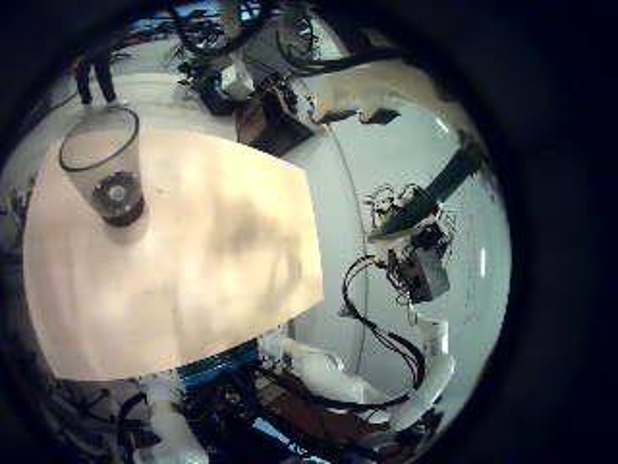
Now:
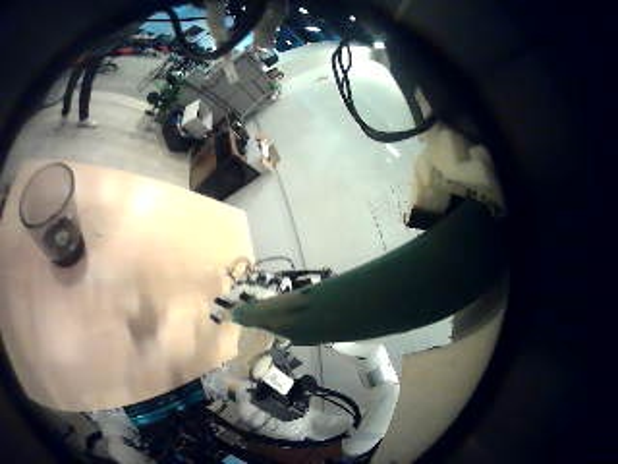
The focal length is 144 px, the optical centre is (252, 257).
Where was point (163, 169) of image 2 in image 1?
[210, 132]
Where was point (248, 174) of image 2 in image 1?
[300, 134]
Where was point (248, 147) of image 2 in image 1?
[298, 106]
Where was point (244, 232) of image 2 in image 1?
[305, 191]
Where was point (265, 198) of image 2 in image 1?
[322, 157]
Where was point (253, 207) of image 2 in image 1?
[311, 166]
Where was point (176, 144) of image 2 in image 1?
[219, 108]
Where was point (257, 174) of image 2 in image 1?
[311, 134]
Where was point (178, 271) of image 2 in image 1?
[244, 226]
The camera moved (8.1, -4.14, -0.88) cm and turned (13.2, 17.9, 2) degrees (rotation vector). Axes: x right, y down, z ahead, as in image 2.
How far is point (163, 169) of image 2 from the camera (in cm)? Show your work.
Same point in image 1: (210, 132)
Lens distortion: too large to triangulate
Depth ≈ 126.1 cm
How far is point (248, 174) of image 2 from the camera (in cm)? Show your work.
Same point in image 1: (300, 134)
Lens distortion: too large to triangulate
Depth ≈ 137.5 cm
